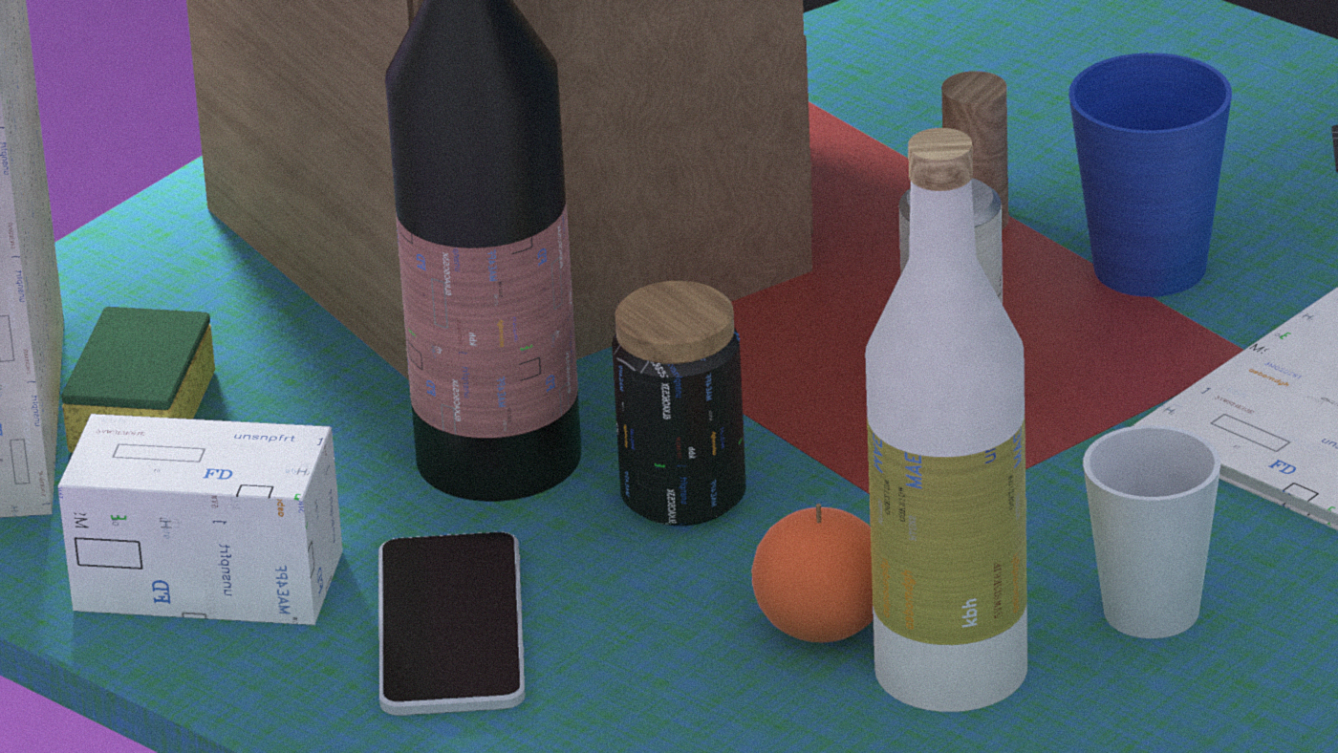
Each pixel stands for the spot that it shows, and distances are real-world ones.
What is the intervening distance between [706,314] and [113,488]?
315 mm

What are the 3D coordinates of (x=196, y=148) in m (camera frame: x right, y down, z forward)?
(-0.427, -0.206, 5.113)

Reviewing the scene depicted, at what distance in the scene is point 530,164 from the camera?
9.404 feet

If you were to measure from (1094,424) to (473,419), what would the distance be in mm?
333

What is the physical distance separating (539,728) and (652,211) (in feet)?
1.247

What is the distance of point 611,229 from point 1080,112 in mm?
261

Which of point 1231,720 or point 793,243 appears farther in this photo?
point 793,243

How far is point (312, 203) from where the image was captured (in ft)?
10.167

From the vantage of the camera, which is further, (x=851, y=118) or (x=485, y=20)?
(x=851, y=118)

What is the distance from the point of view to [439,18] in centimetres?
283.9

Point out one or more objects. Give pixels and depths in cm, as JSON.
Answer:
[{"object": "box", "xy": [201, 519], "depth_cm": 284.9}, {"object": "sponge", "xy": [140, 367], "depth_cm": 301.9}]

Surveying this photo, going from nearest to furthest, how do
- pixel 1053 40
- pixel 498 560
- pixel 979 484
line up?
pixel 979 484 → pixel 498 560 → pixel 1053 40

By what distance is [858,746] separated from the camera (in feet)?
9.074

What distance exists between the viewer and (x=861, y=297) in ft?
10.228

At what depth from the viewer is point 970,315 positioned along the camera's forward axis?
268.4cm

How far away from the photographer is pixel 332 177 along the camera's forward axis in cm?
306.5

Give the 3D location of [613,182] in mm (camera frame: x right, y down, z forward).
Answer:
(-30, -104, 3035)

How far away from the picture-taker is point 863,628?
2830mm
